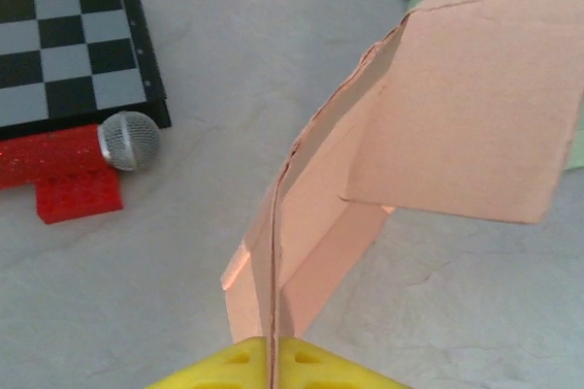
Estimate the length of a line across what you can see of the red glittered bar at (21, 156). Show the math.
Physical size ≈ 3.7 cm
Opposite edges: (18, 137), (27, 183)
Apparent size = sqrt((27 - 18)^2 + (183 - 137)^2) = 47 px
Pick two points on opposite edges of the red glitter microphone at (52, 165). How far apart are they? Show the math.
Physical size ≈ 7.1 cm
Opposite edges: (45, 133), (64, 219)
Apparent size = sqrt((64 - 45)^2 + (219 - 133)^2) = 88 px
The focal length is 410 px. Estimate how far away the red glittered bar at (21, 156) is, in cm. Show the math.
Distance from the camera = focal length * physical size / apparent size = 410 * 3.7 / 47 = 32.3 cm
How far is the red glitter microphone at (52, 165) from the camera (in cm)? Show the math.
Distance from the camera = focal length * physical size / apparent size = 410 * 7.1 / 88 = 33.1 cm
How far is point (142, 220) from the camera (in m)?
0.34
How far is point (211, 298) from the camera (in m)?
0.32
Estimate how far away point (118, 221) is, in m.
0.34
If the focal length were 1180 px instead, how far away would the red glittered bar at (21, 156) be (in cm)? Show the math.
Distance from the camera = focal length * physical size / apparent size = 1180 * 3.7 / 47 = 92.9 cm
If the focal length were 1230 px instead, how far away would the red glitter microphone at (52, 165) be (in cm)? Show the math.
Distance from the camera = focal length * physical size / apparent size = 1230 * 7.1 / 88 = 99.2 cm
